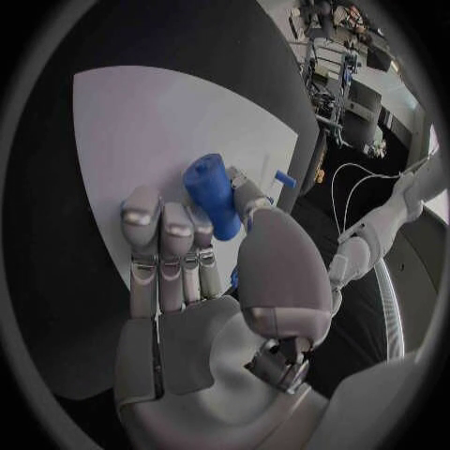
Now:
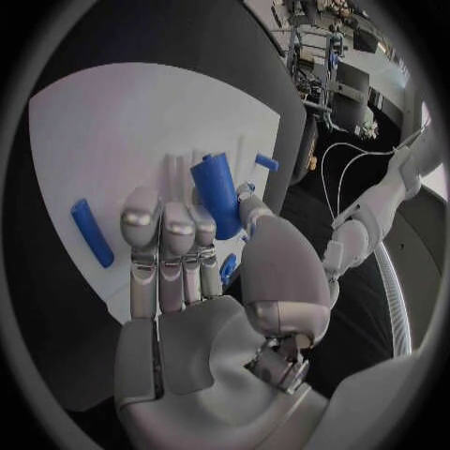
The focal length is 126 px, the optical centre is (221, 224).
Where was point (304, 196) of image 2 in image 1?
[310, 208]
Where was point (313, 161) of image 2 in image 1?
[320, 174]
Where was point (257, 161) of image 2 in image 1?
[276, 177]
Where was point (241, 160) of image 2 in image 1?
[263, 176]
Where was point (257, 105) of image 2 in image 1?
[280, 126]
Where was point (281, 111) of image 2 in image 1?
[298, 129]
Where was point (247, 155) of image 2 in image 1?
[269, 172]
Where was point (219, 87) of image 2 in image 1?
[254, 109]
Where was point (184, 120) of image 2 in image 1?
[224, 137]
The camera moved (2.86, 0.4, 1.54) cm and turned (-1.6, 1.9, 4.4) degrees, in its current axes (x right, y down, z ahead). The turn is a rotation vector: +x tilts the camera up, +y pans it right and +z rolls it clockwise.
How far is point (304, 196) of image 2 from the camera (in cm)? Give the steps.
In image 1: (310, 208)
Lens distortion: too large to triangulate
Depth ≈ 220.1 cm
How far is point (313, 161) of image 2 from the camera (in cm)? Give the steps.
In image 1: (320, 174)
Lens distortion: too large to triangulate
Depth ≈ 170.1 cm
